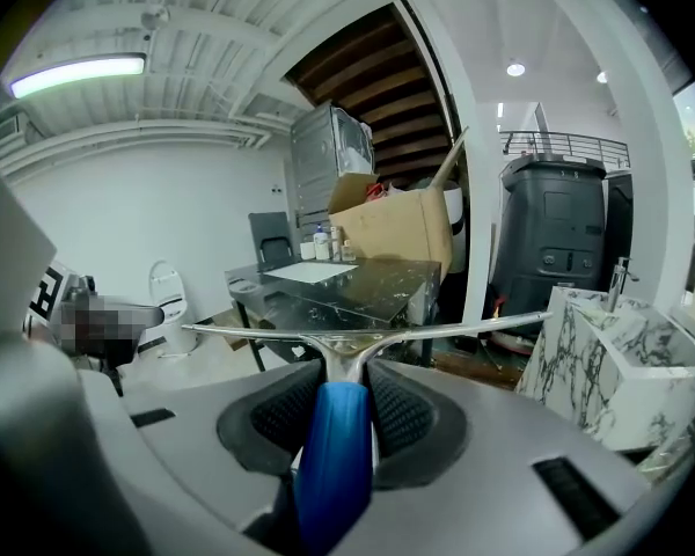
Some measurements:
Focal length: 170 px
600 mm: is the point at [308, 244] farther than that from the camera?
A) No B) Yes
B

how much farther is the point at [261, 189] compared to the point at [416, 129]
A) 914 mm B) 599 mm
A

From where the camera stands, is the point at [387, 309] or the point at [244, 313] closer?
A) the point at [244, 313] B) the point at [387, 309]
B

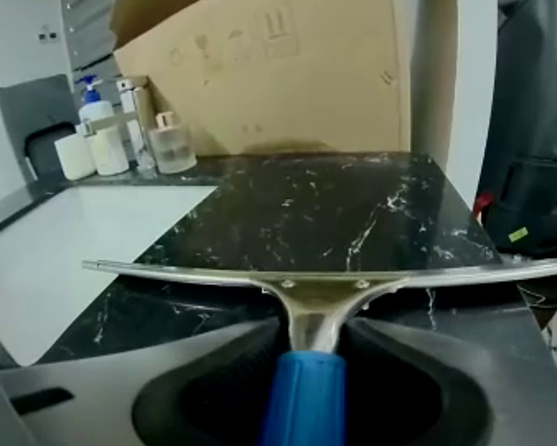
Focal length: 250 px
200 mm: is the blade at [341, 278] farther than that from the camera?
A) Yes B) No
B

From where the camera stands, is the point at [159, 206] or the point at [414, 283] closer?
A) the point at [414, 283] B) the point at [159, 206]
A

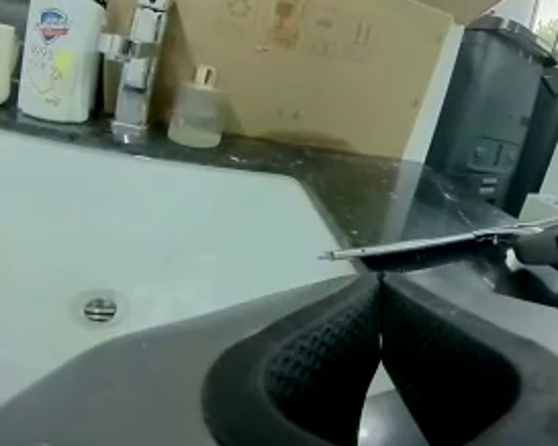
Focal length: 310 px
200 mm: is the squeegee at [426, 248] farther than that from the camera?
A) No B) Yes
B

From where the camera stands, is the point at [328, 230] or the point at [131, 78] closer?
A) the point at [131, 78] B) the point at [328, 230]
B

